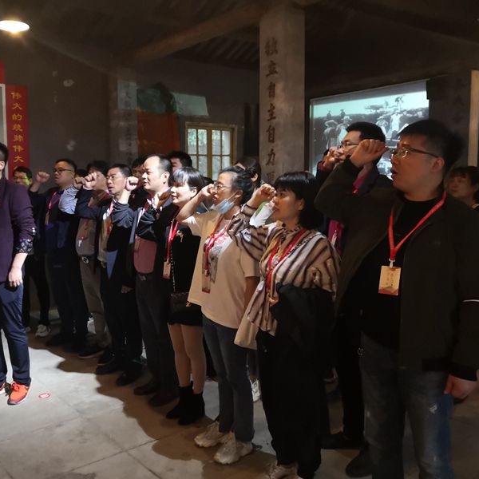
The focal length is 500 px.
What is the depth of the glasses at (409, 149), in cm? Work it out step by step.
Edges: (391, 153), (438, 155)
True span across the view ≈ 17.2 cm
Span in pixels = √((438 - 391)² + (155 - 153)²) = 47 px
Depth = focal length × true span / span in pixels = 500 × 17.2 / 47 = 183.0 cm
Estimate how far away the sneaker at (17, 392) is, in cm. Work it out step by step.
Edges: (15, 381), (15, 405)
True span across the view ≈ 16.9 cm
Span in pixels = 405 - 381 = 24 px
Depth = focal length × true span / span in pixels = 500 × 16.9 / 24 = 352.1 cm
